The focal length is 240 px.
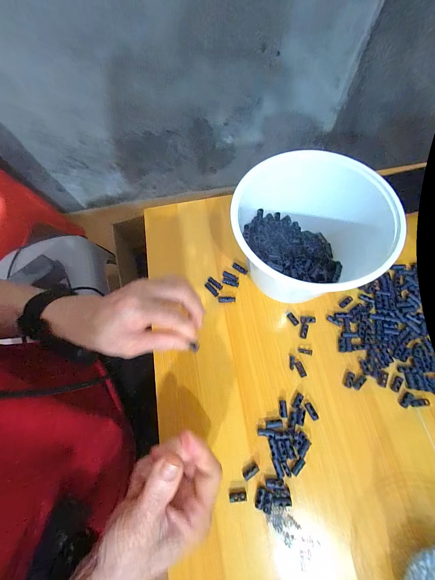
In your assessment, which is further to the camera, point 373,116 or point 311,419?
point 373,116

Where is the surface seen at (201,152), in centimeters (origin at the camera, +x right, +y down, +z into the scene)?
(-5.9, -51.2, 88.7)

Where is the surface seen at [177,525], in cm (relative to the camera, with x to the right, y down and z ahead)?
(-3.2, 18.6, 18.8)

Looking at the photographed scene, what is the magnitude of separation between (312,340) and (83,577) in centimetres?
30.3

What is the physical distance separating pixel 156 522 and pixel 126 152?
3.172 ft

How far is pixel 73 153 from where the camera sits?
0.81m

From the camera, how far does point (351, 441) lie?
263mm

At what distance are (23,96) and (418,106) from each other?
1167 mm

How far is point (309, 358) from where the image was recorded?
297 millimetres

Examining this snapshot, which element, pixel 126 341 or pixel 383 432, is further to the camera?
pixel 383 432

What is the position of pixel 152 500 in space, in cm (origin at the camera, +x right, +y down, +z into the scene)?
(-4.8, 15.4, 17.4)

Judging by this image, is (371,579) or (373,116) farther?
(373,116)

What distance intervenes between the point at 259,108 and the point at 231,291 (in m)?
0.73

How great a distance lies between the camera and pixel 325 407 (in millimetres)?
278

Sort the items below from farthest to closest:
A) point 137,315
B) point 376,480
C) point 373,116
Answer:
1. point 373,116
2. point 376,480
3. point 137,315

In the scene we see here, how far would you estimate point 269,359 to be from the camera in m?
0.30

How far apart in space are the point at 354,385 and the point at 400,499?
11.3 centimetres

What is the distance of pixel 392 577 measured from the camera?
0.748ft

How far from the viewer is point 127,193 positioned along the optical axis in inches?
38.92

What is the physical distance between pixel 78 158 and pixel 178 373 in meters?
0.88

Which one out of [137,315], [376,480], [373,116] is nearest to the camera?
[137,315]

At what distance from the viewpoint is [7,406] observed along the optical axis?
272 mm

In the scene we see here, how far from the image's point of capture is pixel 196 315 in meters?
0.24
